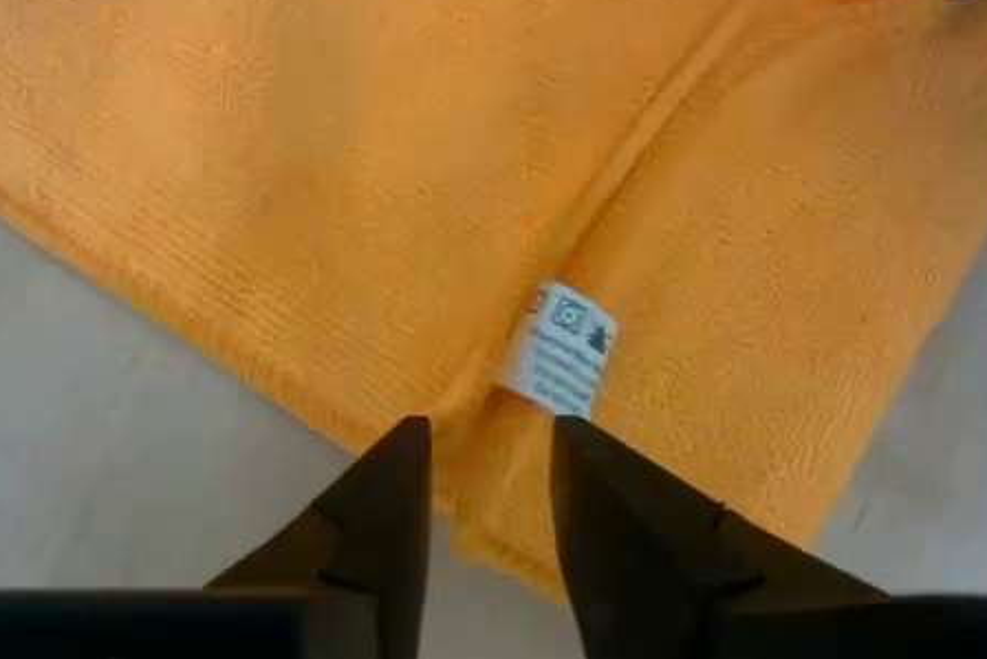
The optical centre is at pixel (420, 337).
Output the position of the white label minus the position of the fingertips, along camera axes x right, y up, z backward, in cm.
(1.5, 1.9, -1.4)
